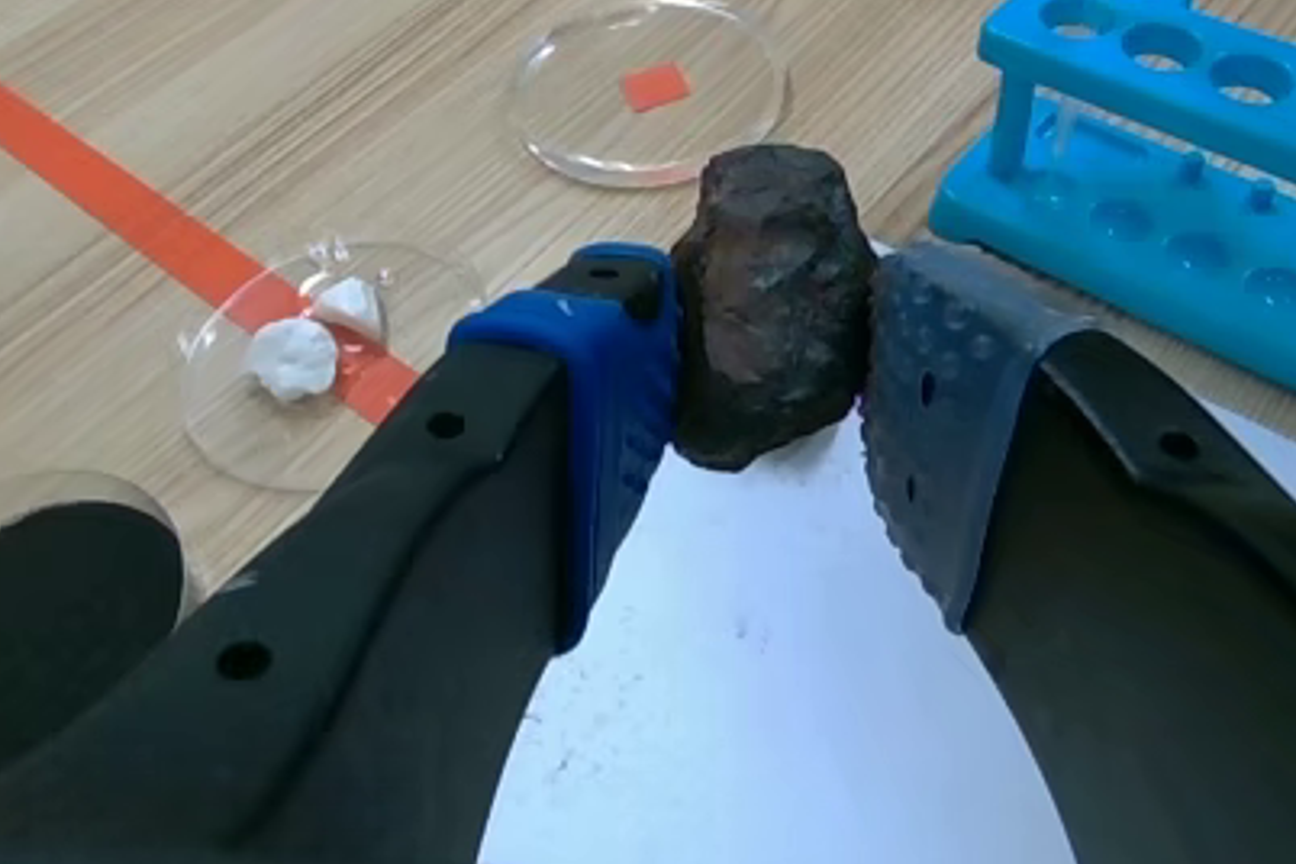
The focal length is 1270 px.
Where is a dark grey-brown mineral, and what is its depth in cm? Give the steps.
Location: (772, 253)
Edge pixels: (775, 146), (775, 446)
Size in the image = 446 - 146 = 300 px
Real size ≈ 3.4 cm
Distance = focal length * real size / size in the image = 1270 * 3.4 / 300 = 14.4 cm
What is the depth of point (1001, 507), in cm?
11.7
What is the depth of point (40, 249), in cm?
39.2
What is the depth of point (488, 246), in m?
0.373
